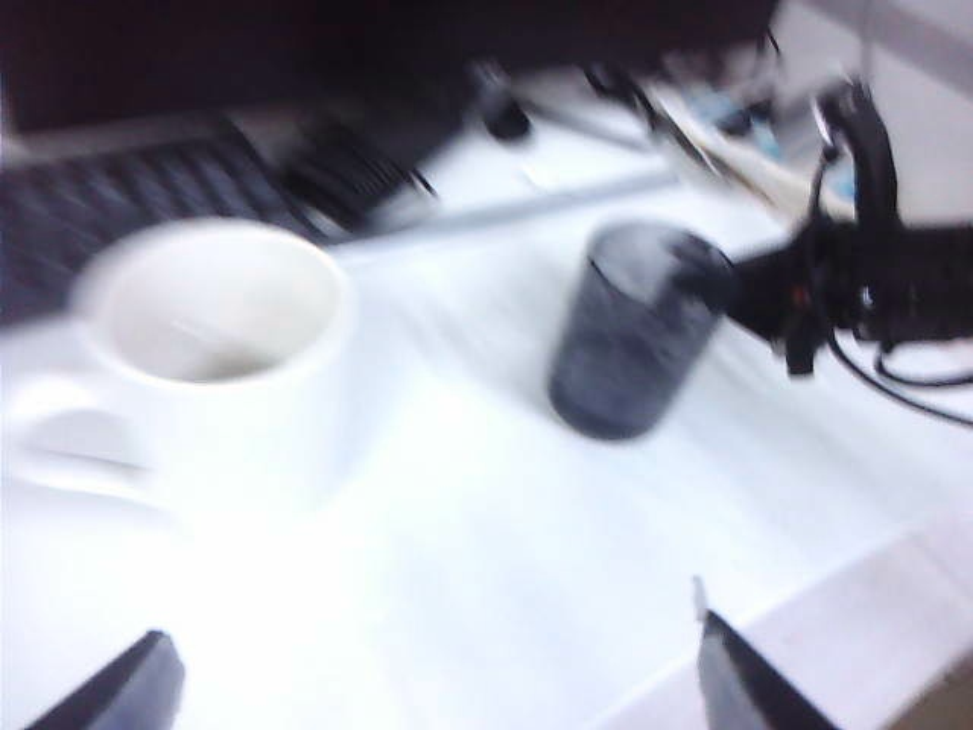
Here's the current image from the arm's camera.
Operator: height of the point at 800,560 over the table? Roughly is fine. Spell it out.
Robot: zero centimetres
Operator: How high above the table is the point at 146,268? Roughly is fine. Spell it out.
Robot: eleven centimetres
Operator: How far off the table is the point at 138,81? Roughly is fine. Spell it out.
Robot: ten centimetres
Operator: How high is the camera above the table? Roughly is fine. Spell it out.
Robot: twenty-nine centimetres
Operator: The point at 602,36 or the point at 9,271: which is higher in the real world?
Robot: the point at 602,36
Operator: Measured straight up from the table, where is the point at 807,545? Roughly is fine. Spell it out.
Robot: zero centimetres
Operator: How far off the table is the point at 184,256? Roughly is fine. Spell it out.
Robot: eleven centimetres
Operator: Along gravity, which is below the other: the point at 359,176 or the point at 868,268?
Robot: the point at 359,176
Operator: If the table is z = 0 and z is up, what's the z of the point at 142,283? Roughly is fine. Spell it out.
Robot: eleven centimetres
